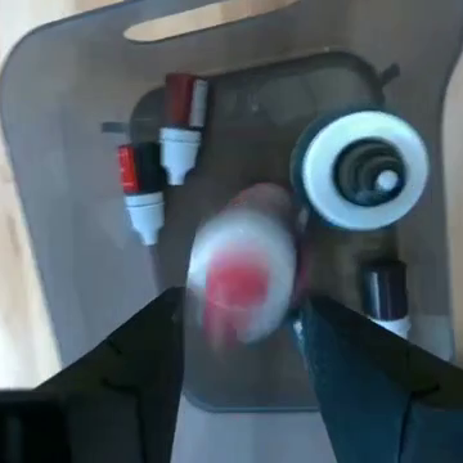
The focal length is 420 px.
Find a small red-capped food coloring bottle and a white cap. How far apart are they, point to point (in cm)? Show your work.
Small red-capped food coloring bottle: at (187, 88), depth: about 18.0 cm
White cap: at (178, 139), depth: about 18.4 cm
Difference across the image: about 2.2 cm
Depth difference = 18.4 - 18.0 = 0.4 cm
Straight-line distance = sqrt(difference across the image^2 + depth difference^2) = sqrt(2.2^2 + 0.4^2) = 2.2 cm
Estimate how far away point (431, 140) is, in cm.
18.1
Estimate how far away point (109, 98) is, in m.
0.208
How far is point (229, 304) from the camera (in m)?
0.096
